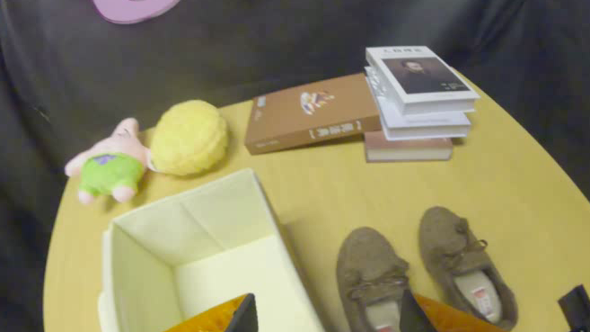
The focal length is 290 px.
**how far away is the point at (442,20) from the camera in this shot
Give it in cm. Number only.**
74.6

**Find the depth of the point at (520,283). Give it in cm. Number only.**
29.8

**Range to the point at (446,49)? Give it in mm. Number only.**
823

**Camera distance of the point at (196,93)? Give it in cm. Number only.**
82.0

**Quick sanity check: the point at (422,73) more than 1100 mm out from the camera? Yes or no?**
no

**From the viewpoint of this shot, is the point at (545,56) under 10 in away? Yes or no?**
no

